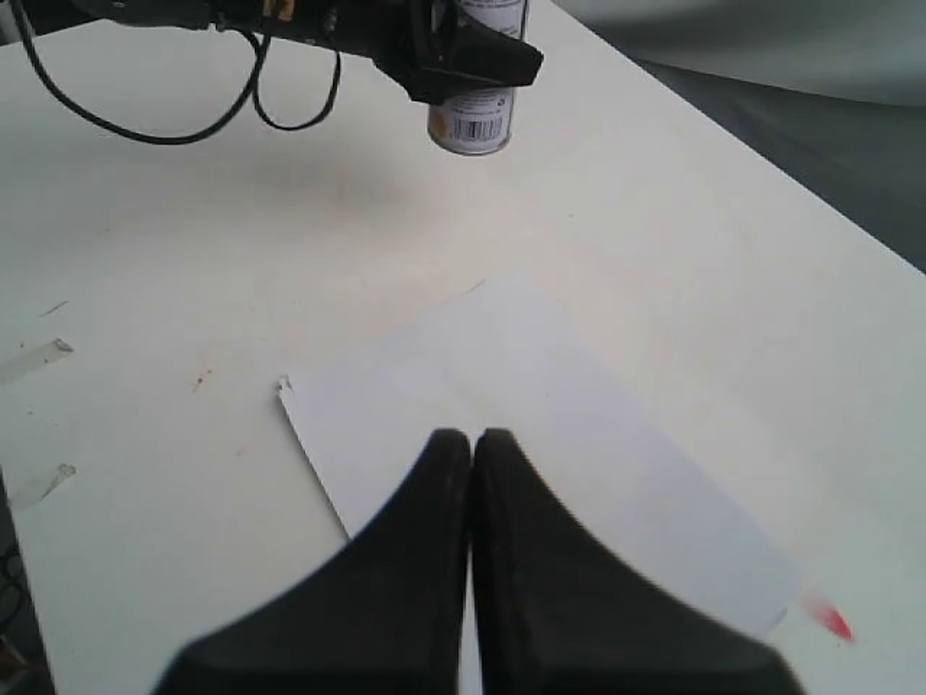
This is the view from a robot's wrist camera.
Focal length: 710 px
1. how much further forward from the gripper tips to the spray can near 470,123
41.8 centimeters
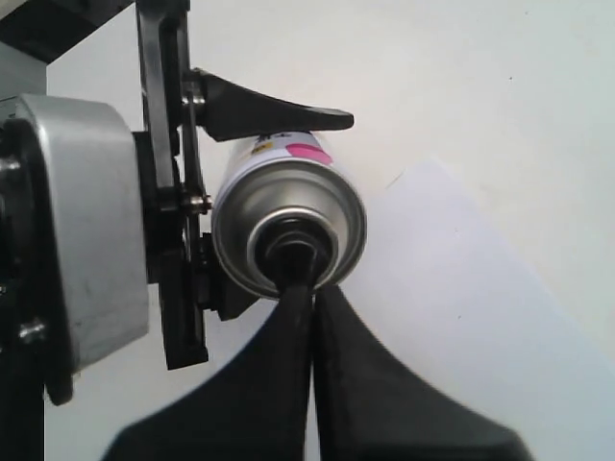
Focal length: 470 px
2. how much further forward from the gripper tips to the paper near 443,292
17.0 centimeters
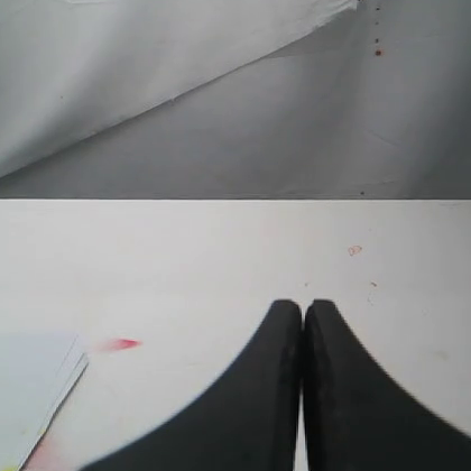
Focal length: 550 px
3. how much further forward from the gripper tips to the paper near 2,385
23.3 centimeters
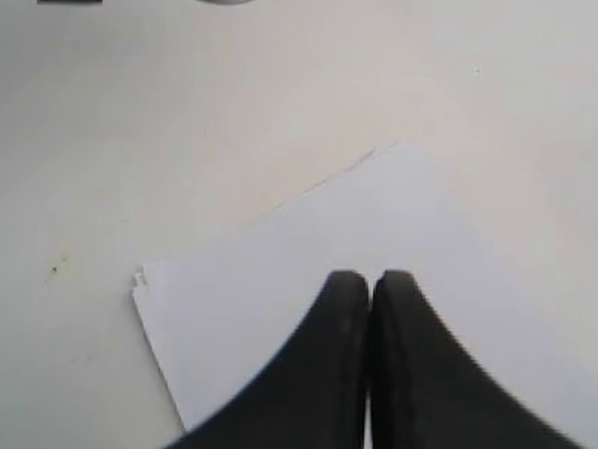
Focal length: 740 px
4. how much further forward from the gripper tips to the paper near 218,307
32.0 centimeters
